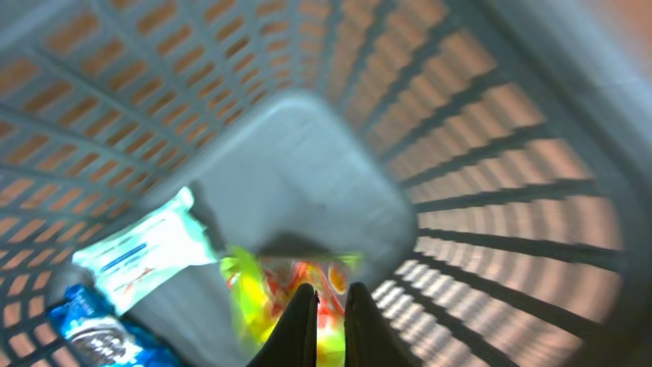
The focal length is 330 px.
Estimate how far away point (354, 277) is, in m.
0.353
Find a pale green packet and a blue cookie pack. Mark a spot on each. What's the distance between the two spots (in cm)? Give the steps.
Pale green packet: at (161, 245), depth ≈ 31.6 cm
Blue cookie pack: at (116, 345), depth ≈ 30.5 cm
Offset in the image plane ≈ 9.8 cm
Depth offset = 31.6 - 30.5 = 1.1 cm
Straight-line distance = sqrt(offset in the image plane^2 + depth offset^2) = sqrt(9.8^2 + 1.1^2) = 9.9 cm
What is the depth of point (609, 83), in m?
0.124
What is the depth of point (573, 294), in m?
0.162
